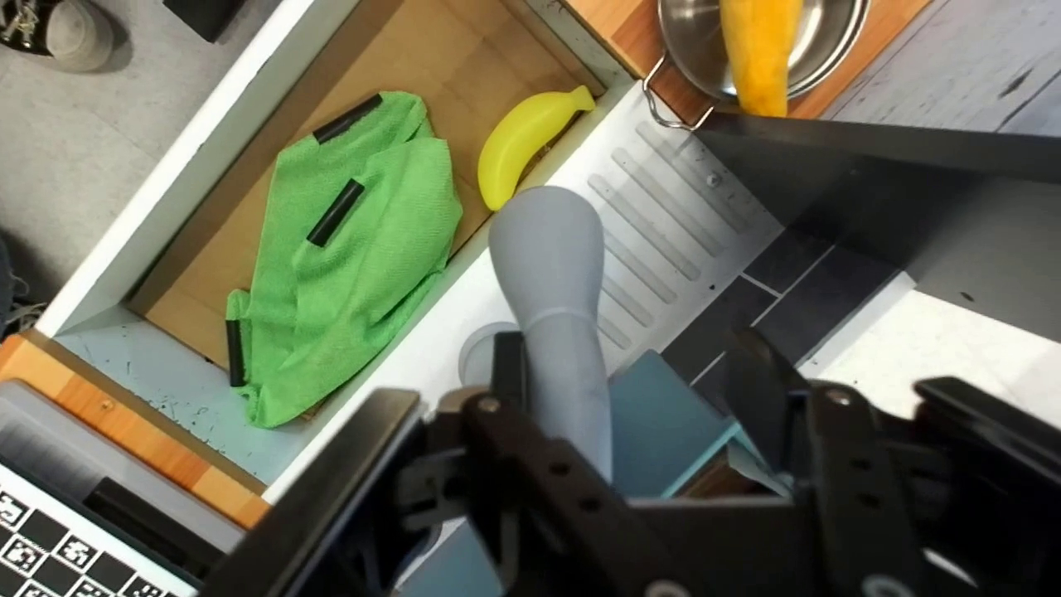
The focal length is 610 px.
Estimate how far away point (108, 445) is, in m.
0.354
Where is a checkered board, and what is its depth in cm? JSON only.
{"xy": [64, 558], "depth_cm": 33.0}
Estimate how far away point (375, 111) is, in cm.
39.1
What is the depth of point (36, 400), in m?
0.344
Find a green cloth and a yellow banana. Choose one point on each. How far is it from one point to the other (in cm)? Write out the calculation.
Green cloth: at (336, 293), depth: about 41.2 cm
Yellow banana: at (535, 121), depth: about 39.4 cm
Offset across the image: about 17.5 cm
Depth offset = 41.2 - 39.4 = 1.8 cm
Total distance = sqrt(offset across the image^2 + depth offset^2) = sqrt(17.5^2 + 1.8^2) = 17.6 cm
